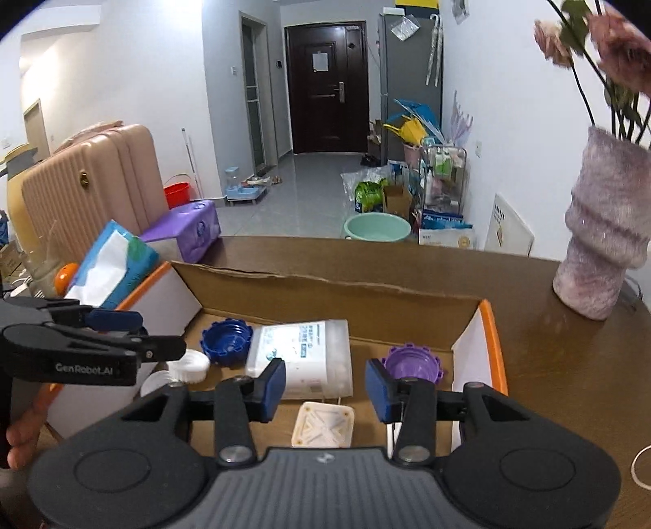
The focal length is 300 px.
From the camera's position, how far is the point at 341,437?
0.19 m

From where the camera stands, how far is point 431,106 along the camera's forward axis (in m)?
2.20

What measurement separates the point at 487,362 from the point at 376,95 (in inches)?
176.13

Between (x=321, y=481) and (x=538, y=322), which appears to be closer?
(x=321, y=481)

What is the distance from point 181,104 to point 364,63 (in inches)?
105.91

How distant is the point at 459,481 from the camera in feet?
0.15

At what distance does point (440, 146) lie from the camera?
5.111 feet

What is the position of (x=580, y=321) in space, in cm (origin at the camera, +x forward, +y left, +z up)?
(29.4, -33.3, -3.7)

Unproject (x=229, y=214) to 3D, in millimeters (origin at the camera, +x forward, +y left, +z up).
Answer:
(2642, 908, 733)

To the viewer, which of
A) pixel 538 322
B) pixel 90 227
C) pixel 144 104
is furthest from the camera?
pixel 144 104

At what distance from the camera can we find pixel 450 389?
24.3cm

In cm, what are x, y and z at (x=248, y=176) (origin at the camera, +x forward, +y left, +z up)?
(316.3, 88.5, 132.3)

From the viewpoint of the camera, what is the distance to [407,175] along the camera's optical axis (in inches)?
87.90

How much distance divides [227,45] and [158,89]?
0.80 meters

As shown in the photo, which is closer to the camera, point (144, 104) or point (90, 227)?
point (90, 227)

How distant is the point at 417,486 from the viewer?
46 millimetres

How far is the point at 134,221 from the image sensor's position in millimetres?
400

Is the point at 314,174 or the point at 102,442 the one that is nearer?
the point at 102,442

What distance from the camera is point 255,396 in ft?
0.31

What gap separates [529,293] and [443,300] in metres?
0.20

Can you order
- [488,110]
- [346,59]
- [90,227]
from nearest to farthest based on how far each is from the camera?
[90,227], [488,110], [346,59]

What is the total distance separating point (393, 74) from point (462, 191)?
1370mm

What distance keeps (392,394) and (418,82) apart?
285.1 centimetres
